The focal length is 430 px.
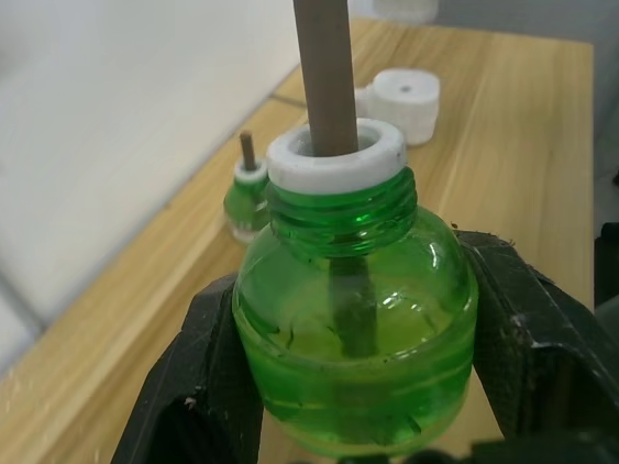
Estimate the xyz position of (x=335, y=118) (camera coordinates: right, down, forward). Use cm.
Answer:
(0.4, -1.8, 7.0)

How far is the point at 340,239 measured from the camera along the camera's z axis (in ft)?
0.225

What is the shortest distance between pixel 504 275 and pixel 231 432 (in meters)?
0.052

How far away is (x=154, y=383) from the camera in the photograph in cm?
6.6

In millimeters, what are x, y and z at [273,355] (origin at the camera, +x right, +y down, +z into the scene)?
(-6, 20, 71)

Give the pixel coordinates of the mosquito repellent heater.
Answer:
(406, 91)

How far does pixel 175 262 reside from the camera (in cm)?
30.6

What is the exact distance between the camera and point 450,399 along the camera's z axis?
3.03 inches

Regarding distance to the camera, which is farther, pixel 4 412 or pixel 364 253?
pixel 4 412

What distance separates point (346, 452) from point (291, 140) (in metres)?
0.057

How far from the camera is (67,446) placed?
8.66 inches

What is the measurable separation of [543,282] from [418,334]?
2.3cm

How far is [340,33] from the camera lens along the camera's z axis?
0.213 ft

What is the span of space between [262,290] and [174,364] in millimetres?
18

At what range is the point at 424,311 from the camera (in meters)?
0.070

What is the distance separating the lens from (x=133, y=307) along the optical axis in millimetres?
278

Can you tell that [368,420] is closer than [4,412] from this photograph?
Yes
